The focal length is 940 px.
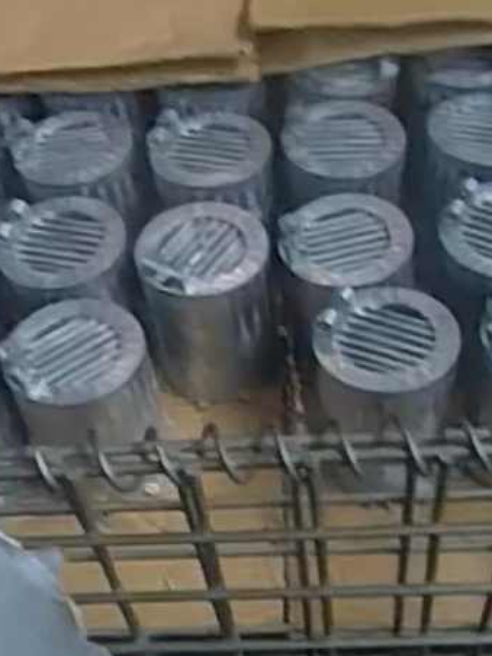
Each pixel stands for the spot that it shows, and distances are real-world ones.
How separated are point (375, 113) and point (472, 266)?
0.531 feet

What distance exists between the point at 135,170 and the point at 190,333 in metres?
0.152

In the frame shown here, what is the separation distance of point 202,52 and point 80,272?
0.197 meters

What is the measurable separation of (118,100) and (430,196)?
249 mm

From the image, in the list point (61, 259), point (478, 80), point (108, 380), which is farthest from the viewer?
point (478, 80)

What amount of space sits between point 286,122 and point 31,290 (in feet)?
0.688

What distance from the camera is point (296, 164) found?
2.182ft

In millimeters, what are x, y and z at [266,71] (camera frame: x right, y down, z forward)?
(16, -187, 731)

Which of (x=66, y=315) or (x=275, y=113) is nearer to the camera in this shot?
(x=66, y=315)

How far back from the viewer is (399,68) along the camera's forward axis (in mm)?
716

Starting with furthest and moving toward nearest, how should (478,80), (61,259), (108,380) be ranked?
(478,80), (61,259), (108,380)

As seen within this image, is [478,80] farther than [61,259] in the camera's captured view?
Yes

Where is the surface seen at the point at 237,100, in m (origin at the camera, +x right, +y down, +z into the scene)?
(-0.006, -0.164, 0.718)

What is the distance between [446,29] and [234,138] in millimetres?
168

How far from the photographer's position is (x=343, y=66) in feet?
2.375

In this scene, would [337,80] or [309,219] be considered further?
[337,80]

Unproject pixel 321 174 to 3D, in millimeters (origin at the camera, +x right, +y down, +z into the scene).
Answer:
(52, -102, 657)

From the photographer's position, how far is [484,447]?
361mm

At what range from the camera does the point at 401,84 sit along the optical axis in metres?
0.712

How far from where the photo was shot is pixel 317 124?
692 mm

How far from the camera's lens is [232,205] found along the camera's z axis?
0.647 m

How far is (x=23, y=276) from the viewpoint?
0.631m

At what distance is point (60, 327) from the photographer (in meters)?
0.597
